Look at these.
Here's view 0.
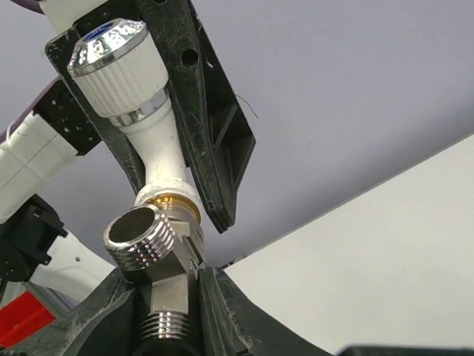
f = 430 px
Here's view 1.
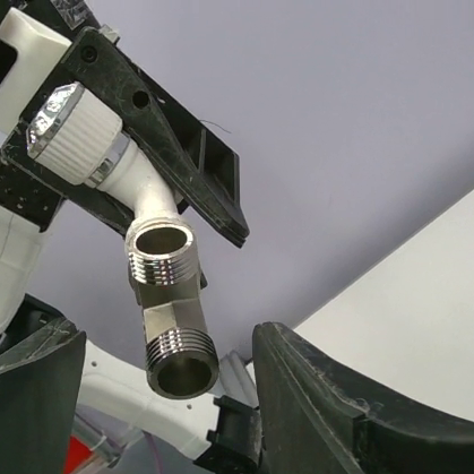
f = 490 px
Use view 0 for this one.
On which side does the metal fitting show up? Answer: Left
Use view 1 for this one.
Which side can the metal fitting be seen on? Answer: Left
